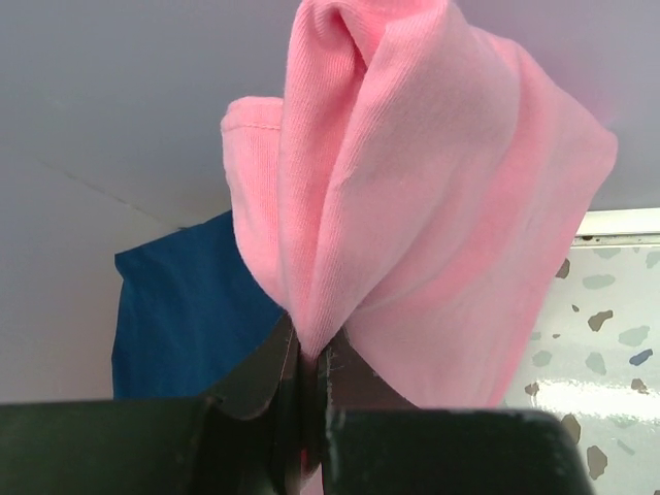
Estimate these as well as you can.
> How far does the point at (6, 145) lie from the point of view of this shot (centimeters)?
Roughly 32.6 cm
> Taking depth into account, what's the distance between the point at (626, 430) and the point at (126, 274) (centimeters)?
Roughly 40.7 cm
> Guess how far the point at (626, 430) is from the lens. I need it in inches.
Roughly 10.5 in
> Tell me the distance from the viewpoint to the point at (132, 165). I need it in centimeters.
Roughly 33.7 cm
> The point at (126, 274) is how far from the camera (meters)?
Roughly 0.359 m
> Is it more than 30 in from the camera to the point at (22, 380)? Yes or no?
No
